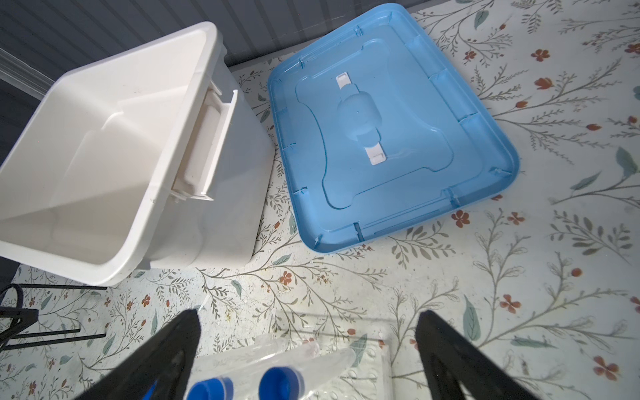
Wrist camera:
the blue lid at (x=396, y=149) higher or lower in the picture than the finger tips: higher
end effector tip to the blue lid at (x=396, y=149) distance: 24cm
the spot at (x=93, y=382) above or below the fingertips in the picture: below
